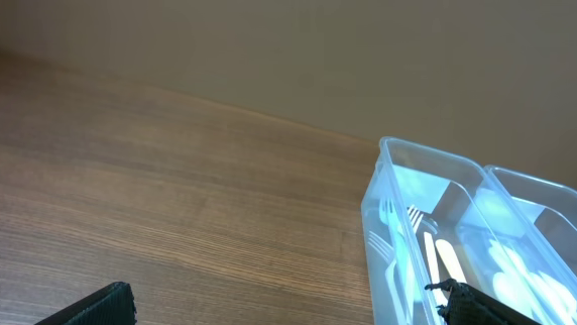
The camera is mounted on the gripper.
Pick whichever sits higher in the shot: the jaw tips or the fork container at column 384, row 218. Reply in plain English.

The fork container at column 384, row 218 is higher in the shot.

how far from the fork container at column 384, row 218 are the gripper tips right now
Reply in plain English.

Distance from the fingertips to the fork container at column 384, row 218: 24.9cm.

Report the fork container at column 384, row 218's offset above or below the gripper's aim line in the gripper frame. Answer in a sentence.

You'd move 10.3cm down.

